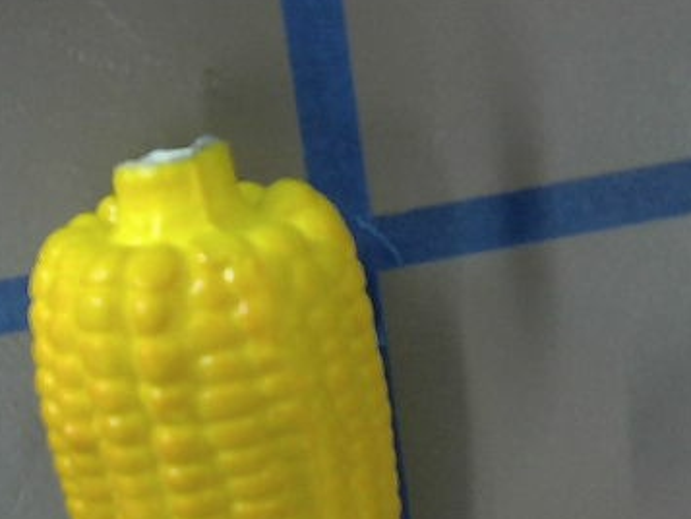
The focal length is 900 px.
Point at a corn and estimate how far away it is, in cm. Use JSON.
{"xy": [215, 399], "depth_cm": 11.5}
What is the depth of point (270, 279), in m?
0.116
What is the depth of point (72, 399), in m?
0.121
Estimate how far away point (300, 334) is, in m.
0.118
